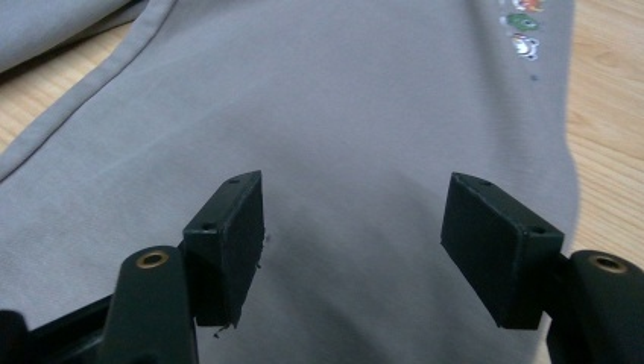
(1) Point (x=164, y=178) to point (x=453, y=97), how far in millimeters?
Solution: 137
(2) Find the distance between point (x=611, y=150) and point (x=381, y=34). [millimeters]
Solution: 126
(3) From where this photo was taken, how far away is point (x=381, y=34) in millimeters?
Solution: 182
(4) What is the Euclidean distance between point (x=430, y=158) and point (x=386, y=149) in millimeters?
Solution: 19
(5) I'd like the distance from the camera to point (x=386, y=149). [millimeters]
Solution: 135
